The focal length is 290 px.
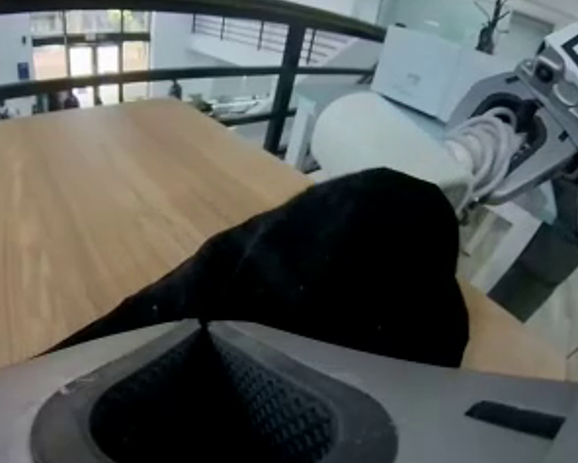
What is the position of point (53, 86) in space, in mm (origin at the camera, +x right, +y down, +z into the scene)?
(-512, -317, 465)

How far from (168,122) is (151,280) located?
14.38 inches

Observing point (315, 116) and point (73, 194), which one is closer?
point (73, 194)

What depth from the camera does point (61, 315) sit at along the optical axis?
17.3cm

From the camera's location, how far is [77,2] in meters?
0.37

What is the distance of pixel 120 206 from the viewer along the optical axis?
280 millimetres

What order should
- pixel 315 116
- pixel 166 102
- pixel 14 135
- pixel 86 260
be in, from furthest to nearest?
pixel 315 116, pixel 166 102, pixel 14 135, pixel 86 260

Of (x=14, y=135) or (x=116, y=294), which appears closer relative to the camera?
(x=116, y=294)

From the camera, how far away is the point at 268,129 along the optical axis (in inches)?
45.26

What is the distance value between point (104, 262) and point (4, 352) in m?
0.11

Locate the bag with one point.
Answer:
(348,266)

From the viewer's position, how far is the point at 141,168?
34.3 cm

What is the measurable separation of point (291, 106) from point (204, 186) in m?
0.89

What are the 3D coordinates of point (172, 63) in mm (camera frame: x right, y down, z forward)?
(-2654, -4088, 6023)

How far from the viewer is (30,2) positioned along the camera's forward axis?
0.30m

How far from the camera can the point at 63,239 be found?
22.2cm

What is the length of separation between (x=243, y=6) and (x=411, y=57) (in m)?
0.61

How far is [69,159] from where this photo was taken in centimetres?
31.4
